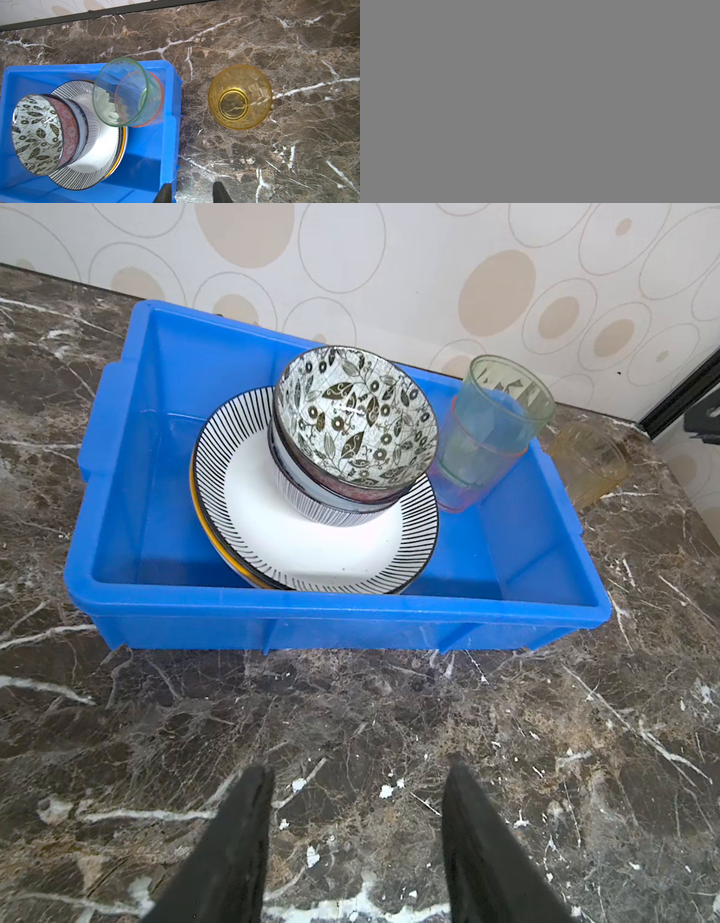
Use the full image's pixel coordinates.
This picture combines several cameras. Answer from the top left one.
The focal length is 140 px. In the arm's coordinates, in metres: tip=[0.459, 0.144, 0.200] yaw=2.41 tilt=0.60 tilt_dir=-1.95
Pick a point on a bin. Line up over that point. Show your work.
Bin: at (175, 119)
Spot straight below the gripper: (211, 147)
Offset right in the picture ≈ -0.043 m
Offset up in the picture ≈ 0.052 m
Picture right, in the arm's axes = (cos(yaw), sin(yaw)) = (cos(2.41), sin(2.41)) = (-0.744, 0.668)
Picture up, in the arm's axes = (-sin(yaw), cos(yaw)) = (-0.668, -0.744)
Move = offset right × picture right + offset up × picture up = -0.043 × (-0.744, 0.668) + 0.052 × (-0.668, -0.744) = (-0.003, -0.067) m
New position = tip + move = (0.459, 0.144) + (-0.003, -0.067) = (0.456, 0.077) m
Distance to move = √((-0.003)² + (-0.067)²) = 0.067 m
Lined up to begin with (within 0.02 m)? 0.067 ≥ 0.02, so no
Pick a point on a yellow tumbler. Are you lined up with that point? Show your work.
Yellow tumbler: at (239, 96)
Spot straight below the gripper: (211, 147)
Offset right in the picture ≈ 0.056 m
Offset up in the picture ≈ 0.096 m
Picture right, in the arm's axes = (cos(yaw), sin(yaw)) = (cos(2.41), sin(2.41)) = (-0.744, 0.668)
Picture up, in the arm's axes = (-sin(yaw), cos(yaw)) = (-0.668, -0.744)
Move = offset right × picture right + offset up × picture up = 0.056 × (-0.744, 0.668) + 0.096 × (-0.668, -0.744) = (-0.106, -0.034) m
New position = tip + move = (0.459, 0.144) + (-0.106, -0.034) = (0.353, 0.110) m
Distance to move = √((-0.106)² + (-0.034)²) = 0.111 m
Lined up (within 0.02 m)? 0.111 ≥ 0.02, so no
